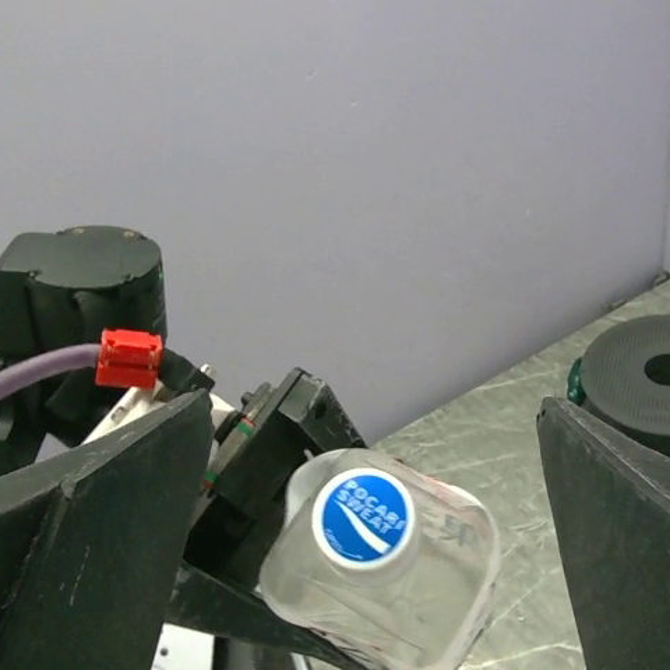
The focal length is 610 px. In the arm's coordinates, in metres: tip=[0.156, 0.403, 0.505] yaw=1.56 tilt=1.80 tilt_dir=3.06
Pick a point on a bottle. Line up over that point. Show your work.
Bottle: at (381, 561)
Where the gripper would land: (411, 506)
Gap right in the picture ≈ -0.010 m
Gap up in the picture ≈ -0.013 m
Picture right, in the arm's axes = (cos(yaw), sin(yaw)) = (cos(1.56), sin(1.56)) = (0.011, 1.000)
Picture up, in the arm's axes = (-sin(yaw), cos(yaw)) = (-1.000, 0.011)
Move = gap right * picture right + gap up * picture up = -0.010 * (0.011, 1.000) + (-0.013) * (-1.000, 0.011) = (0.013, -0.010) m
Goal = tip + move = (0.156, 0.403) + (0.013, -0.010) = (0.169, 0.393) m
Distance to move = sqrt(0.013^2 + (-0.010)^2) = 0.016 m
Lined up to begin with (within 0.02 m)? 0.016 < 0.02, so yes
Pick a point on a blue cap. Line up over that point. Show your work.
Blue cap: at (360, 517)
Where the gripper would land: (411, 506)
Gap right in the picture ≈ -0.014 m
Gap up in the picture ≈ -0.003 m
Picture right, in the arm's axes = (cos(yaw), sin(yaw)) = (cos(1.56), sin(1.56)) = (0.011, 1.000)
Picture up, in the arm's axes = (-sin(yaw), cos(yaw)) = (-1.000, 0.011)
Move = gap right * picture right + gap up * picture up = -0.014 * (0.011, 1.000) + (-0.003) * (-1.000, 0.011) = (0.003, -0.014) m
Goal = tip + move = (0.156, 0.403) + (0.003, -0.014) = (0.159, 0.389) m
Distance to move = sqrt(0.003^2 + (-0.014)^2) = 0.014 m
Lined up to begin with (within 0.02 m)? 0.014 < 0.02, so yes
